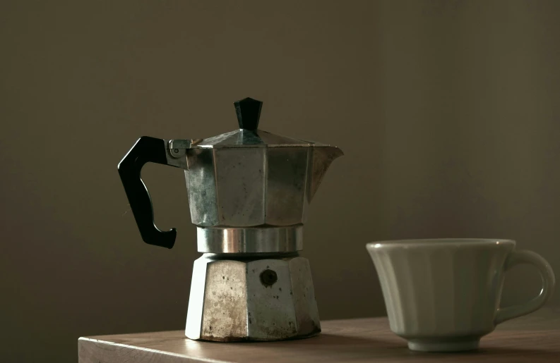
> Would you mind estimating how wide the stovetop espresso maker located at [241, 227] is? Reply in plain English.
To fit around the stovetop espresso maker located at [241, 227], the fingers should spread 5.9 in.
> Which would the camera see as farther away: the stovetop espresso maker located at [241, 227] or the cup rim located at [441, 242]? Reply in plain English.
From the camera's viewpoint, the farther of the stovetop espresso maker located at [241, 227] and the cup rim located at [441, 242] is the stovetop espresso maker.
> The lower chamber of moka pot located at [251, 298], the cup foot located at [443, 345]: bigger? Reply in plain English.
The larger object between the lower chamber of moka pot located at [251, 298] and the cup foot located at [443, 345] turns out to be the lower chamber of moka pot.
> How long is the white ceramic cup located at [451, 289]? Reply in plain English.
In the real world, the longest dimension of the white ceramic cup located at [451, 289] is about 4.0 in.
